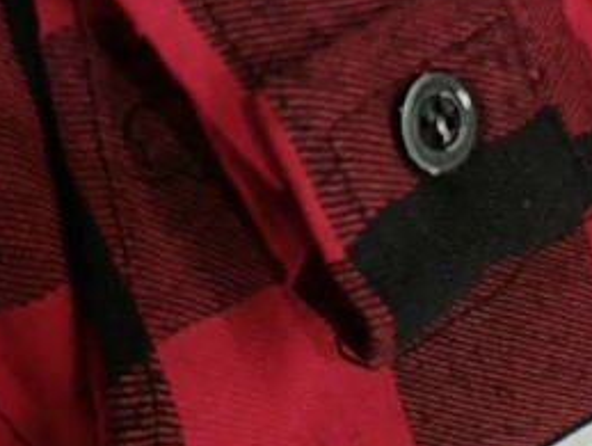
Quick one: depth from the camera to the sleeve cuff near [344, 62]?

0.084 m

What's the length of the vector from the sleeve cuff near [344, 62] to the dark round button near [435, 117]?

0.013 m

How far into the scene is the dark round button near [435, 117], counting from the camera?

0.089 m

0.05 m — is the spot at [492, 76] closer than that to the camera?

nope

